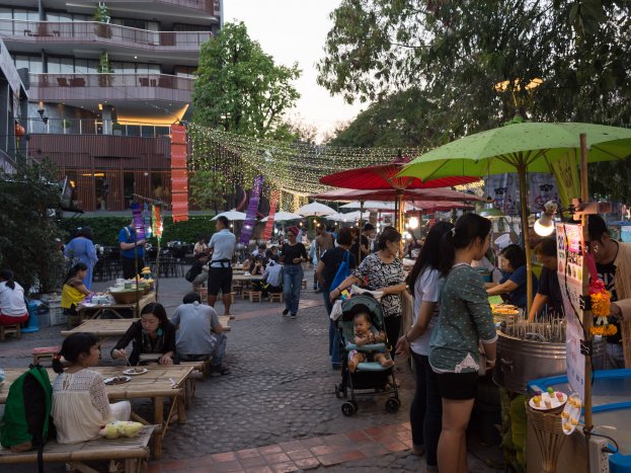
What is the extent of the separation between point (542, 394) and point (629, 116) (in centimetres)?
675

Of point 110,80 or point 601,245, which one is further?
point 110,80

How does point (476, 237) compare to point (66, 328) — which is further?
point (66, 328)

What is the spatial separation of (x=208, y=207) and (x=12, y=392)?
28.4m

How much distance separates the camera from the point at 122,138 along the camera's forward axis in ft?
106

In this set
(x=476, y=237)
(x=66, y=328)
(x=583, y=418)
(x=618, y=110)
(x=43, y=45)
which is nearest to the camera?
(x=583, y=418)

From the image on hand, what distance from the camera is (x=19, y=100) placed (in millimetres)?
27251

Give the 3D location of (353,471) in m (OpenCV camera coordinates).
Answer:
(0.30, 1.85, 4.33)

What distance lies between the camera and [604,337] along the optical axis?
3818 millimetres

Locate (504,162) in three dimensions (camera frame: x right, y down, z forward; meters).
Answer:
(1.89, -0.74, 5.46)

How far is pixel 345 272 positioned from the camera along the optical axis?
290 inches

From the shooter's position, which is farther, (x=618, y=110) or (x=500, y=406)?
(x=618, y=110)

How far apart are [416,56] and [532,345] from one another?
42.4 ft

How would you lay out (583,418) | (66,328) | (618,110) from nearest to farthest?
(583,418), (618,110), (66,328)

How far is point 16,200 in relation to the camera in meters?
11.9

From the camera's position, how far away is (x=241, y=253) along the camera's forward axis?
2466cm

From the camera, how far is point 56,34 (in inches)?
1281

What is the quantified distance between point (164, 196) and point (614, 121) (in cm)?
2826

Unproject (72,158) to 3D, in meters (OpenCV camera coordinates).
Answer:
(-13.84, -4.44, 31.48)

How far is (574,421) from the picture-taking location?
8.56 ft

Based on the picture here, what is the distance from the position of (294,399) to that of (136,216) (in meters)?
6.40

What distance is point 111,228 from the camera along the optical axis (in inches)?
1172

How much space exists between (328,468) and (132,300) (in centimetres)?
671
